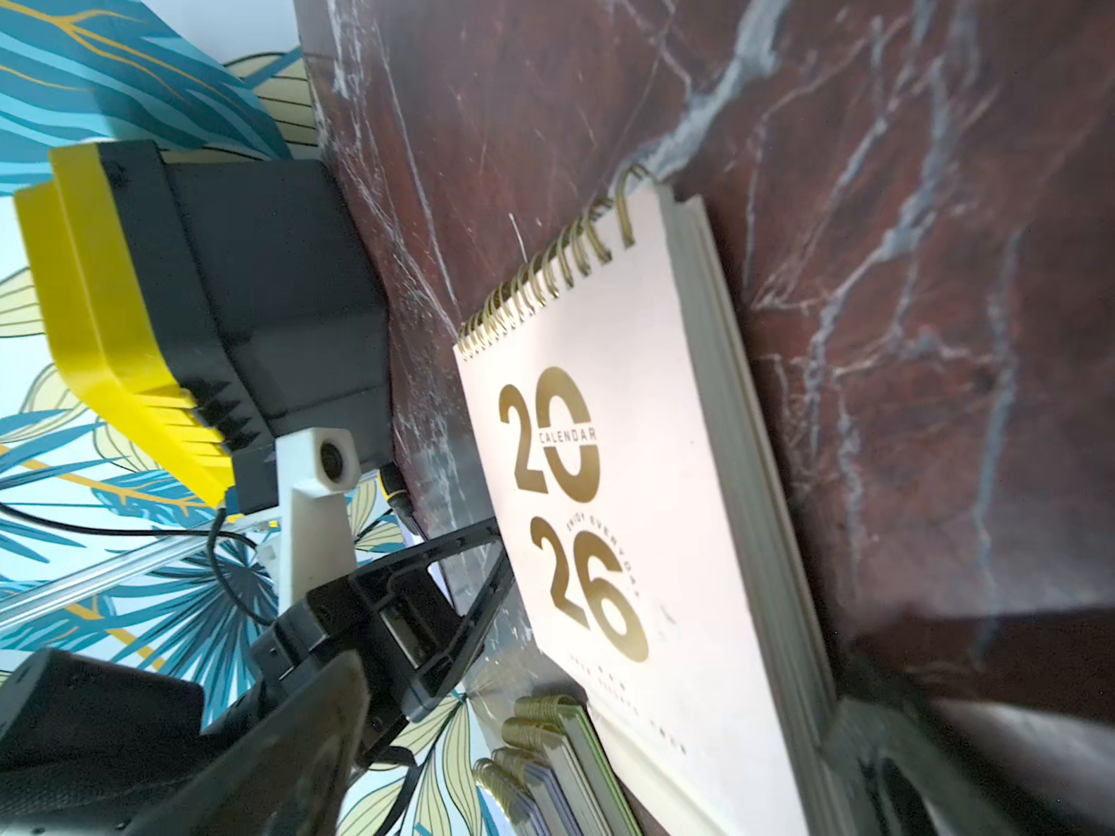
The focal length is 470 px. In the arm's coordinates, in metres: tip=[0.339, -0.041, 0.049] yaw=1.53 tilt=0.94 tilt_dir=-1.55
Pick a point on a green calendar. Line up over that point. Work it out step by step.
Green calendar: pixel (596, 773)
Spot straight below the gripper: (683, 617)
Gap right in the picture ≈ -0.058 m
Gap up in the picture ≈ -0.189 m
Picture right, in the arm's axes = (cos(yaw), sin(yaw)) = (cos(1.53), sin(1.53)) = (0.041, 0.999)
Picture up, in the arm's axes = (-sin(yaw), cos(yaw)) = (-0.999, 0.041)
Move = gap right * picture right + gap up * picture up = -0.058 * (0.041, 0.999) + (-0.189) * (-0.999, 0.041) = (0.186, -0.066) m
Target = tip + move = (0.339, -0.041) + (0.186, -0.066) = (0.525, -0.107) m
Length of the move = sqrt(0.186^2 + (-0.066)^2) = 0.197 m
Lined up before the move (within 0.02 m)? 0.197 >= 0.02, so no
